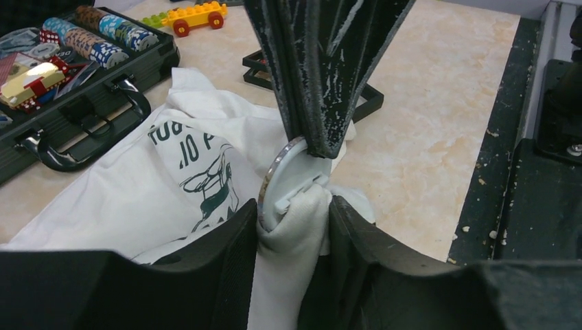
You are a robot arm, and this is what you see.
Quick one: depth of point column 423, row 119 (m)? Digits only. 0.381
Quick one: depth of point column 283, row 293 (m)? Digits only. 0.135
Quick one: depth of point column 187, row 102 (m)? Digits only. 0.376
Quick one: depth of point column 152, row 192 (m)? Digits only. 0.326
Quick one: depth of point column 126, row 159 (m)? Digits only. 0.355
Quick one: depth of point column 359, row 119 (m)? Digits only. 0.385
